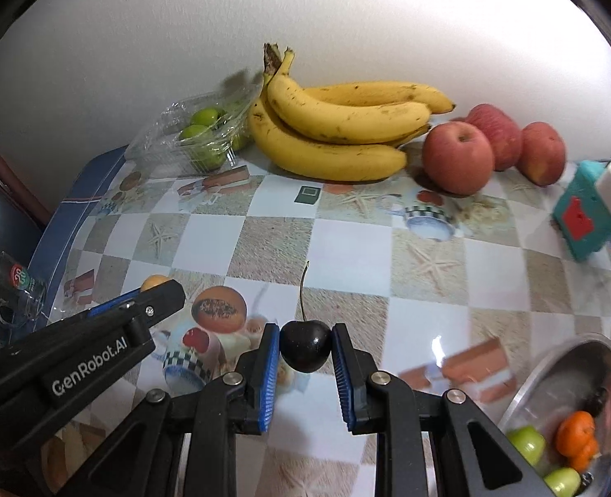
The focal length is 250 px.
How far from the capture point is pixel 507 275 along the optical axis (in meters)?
0.166

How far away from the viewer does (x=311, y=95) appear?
0.226 m

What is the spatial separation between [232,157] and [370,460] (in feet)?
1.080

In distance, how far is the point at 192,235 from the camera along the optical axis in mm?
238

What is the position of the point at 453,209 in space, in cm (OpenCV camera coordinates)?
(13.9, -3.9, 20.7)

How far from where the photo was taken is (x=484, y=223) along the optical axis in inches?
7.65

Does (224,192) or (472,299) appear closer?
(472,299)

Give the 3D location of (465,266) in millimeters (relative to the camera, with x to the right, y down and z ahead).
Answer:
(132, 12, 178)

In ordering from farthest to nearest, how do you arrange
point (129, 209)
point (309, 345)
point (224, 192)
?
point (129, 209), point (224, 192), point (309, 345)

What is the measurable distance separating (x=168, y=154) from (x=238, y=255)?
17.3 centimetres

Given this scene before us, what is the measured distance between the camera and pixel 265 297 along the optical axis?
0.194 metres

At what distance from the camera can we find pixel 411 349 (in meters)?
0.156

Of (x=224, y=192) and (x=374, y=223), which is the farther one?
(x=224, y=192)

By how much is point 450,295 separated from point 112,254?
0.362 metres

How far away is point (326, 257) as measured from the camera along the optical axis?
201 mm

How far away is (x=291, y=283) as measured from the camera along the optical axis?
0.640ft

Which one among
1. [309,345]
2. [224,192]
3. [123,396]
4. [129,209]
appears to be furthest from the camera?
[129,209]

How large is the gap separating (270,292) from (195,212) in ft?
0.426

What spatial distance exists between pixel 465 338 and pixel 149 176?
434 millimetres

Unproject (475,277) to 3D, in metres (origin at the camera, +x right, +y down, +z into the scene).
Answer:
(0.138, 0.021, 0.172)

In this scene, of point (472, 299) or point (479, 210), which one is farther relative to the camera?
point (479, 210)

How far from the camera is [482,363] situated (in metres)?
0.139

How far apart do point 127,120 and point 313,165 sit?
439 mm
